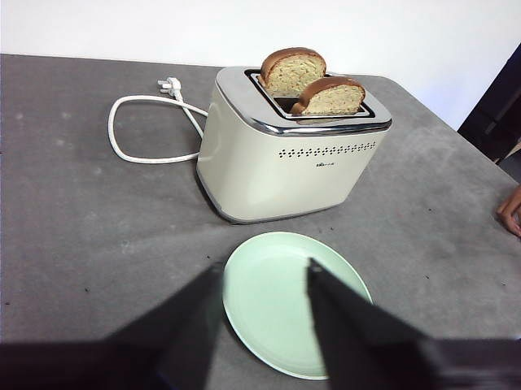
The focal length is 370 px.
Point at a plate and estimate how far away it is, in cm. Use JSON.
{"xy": [264, 296], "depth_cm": 46.2}
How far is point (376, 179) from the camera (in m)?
0.742
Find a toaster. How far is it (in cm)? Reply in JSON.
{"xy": [272, 162], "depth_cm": 45.1}
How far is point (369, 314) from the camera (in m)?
0.089
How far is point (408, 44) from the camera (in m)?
1.179
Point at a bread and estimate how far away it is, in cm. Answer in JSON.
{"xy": [291, 68], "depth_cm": 49.5}
